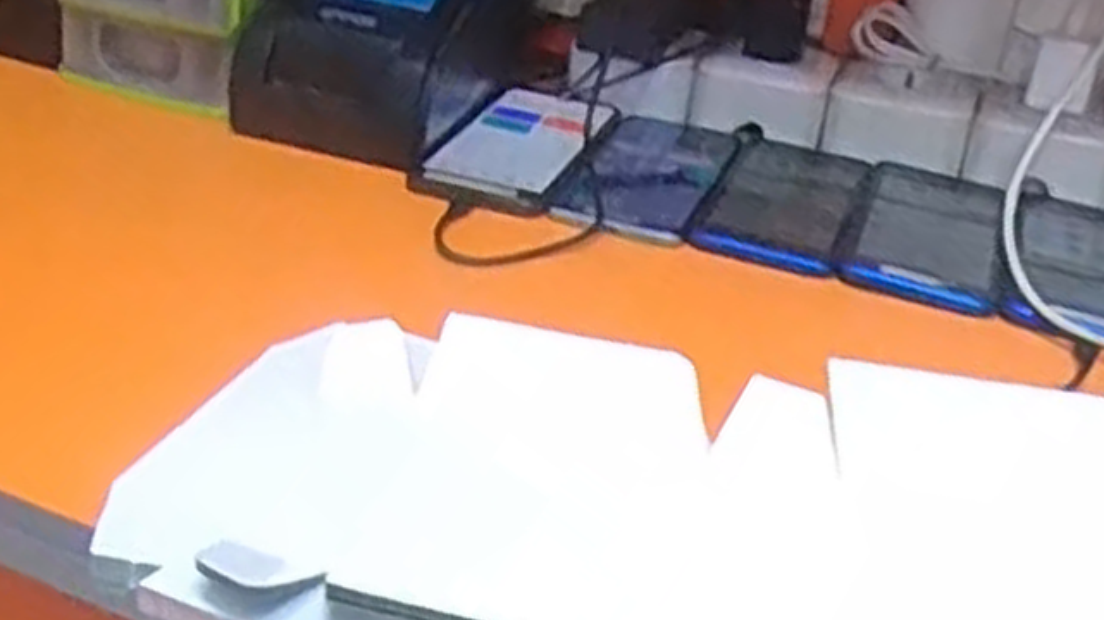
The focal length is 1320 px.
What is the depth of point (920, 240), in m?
0.701
